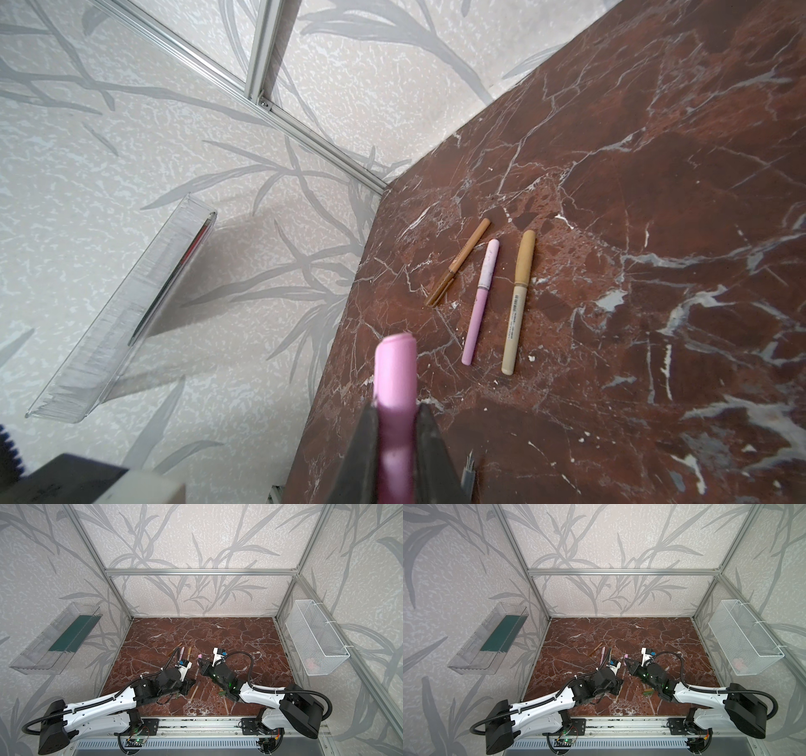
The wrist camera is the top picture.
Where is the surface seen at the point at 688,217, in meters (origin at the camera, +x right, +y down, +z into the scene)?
(0.214, -0.026, 0.204)

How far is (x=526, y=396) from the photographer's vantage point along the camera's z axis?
0.24 meters

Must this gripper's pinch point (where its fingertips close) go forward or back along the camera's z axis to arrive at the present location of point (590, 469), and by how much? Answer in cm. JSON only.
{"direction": "forward", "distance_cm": 9.6}

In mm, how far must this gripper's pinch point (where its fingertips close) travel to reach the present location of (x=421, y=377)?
289

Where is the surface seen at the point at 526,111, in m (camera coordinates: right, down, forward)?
(0.197, -0.197, 0.415)

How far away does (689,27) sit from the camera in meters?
0.26

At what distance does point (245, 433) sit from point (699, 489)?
67.7cm

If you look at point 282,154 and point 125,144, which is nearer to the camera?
point 125,144

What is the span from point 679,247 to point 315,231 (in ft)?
2.23

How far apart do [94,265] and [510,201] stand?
0.71 m

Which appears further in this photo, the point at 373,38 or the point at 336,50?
the point at 336,50

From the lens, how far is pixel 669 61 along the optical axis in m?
0.27

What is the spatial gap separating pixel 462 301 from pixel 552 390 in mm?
146

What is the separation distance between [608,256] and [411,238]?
1.122 ft

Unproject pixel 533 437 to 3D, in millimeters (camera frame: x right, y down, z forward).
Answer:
(113, 137, 228)

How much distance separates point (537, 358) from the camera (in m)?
0.25

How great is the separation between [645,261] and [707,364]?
0.07 meters

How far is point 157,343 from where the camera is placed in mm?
537

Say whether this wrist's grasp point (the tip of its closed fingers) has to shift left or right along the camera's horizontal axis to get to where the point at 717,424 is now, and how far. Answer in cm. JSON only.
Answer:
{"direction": "right", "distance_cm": 17.9}

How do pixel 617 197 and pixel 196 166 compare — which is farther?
pixel 196 166

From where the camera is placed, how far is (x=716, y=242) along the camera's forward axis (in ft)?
0.61

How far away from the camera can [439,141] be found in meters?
0.65

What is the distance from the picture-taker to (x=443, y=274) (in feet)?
1.30

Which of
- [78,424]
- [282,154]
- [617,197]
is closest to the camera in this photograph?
[617,197]

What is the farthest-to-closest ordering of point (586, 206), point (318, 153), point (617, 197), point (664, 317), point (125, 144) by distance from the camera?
point (318, 153)
point (125, 144)
point (586, 206)
point (617, 197)
point (664, 317)

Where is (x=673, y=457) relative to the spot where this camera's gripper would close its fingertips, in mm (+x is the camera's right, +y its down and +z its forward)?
(163, 59, 68)

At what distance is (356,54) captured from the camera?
0.55m
